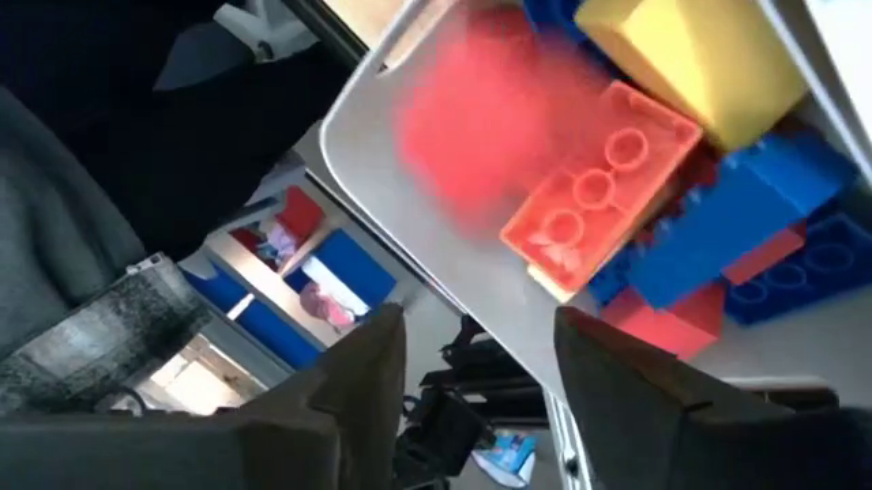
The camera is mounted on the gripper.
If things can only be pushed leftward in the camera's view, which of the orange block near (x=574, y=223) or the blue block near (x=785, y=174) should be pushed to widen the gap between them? the orange block
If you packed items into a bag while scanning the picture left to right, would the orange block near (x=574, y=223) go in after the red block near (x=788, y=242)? no
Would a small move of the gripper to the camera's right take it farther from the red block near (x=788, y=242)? no
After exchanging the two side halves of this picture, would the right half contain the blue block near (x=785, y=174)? no
